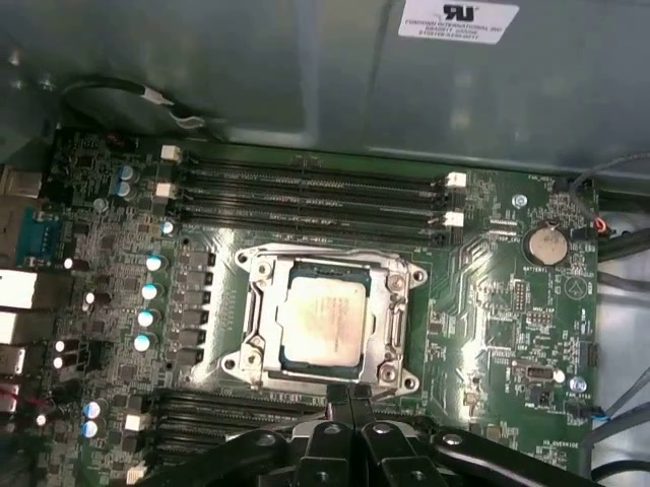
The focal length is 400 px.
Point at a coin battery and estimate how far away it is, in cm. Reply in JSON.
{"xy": [548, 244], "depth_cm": 21.0}
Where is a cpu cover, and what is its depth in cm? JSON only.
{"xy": [394, 315], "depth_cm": 20.7}
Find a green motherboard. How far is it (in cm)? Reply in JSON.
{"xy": [509, 304], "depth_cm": 21.3}
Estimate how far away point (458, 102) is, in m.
0.16
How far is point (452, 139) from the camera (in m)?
0.19
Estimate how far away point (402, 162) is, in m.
0.22
